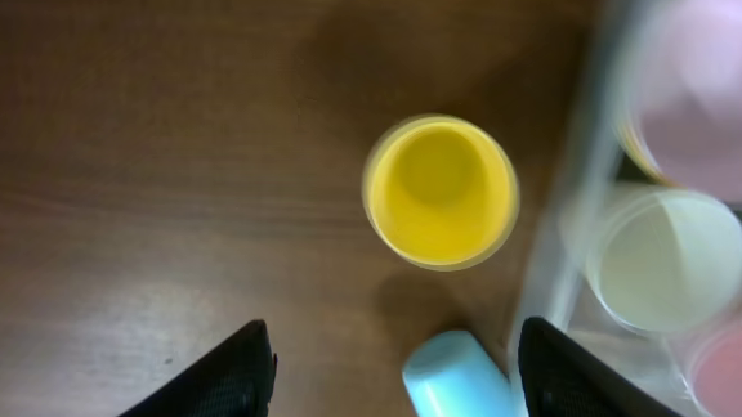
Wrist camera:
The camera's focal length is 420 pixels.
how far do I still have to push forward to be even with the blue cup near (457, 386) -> 121 millimeters
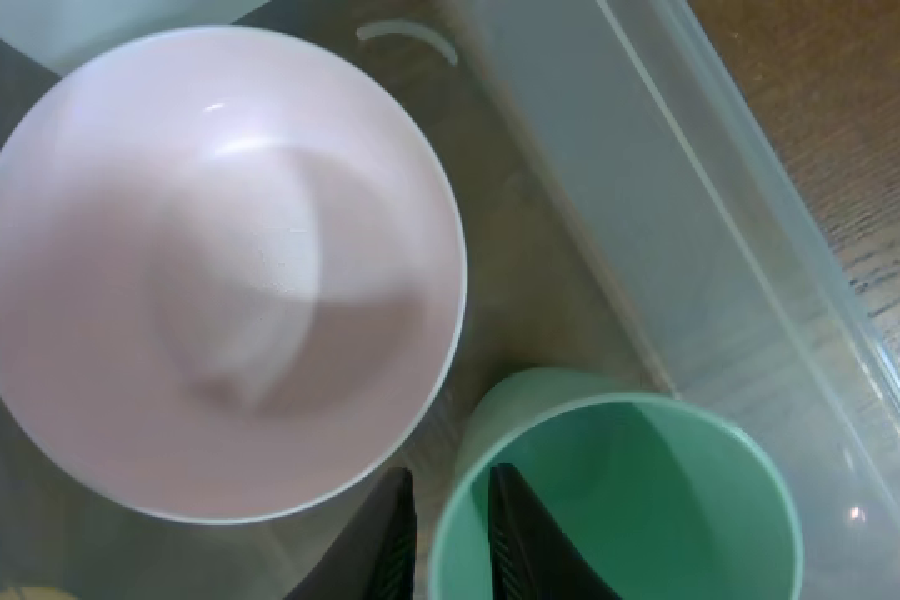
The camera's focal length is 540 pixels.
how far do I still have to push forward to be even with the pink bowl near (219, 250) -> 103 millimeters
